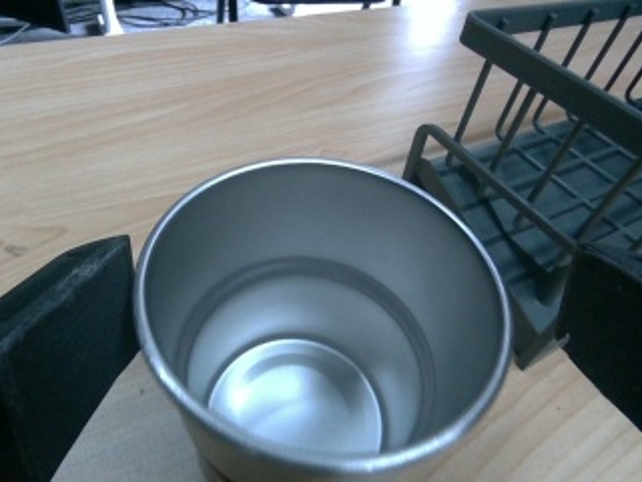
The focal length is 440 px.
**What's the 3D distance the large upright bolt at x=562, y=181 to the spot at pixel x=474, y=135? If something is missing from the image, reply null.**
null

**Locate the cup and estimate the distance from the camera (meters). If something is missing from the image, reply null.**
x=324, y=324, 0.144 m

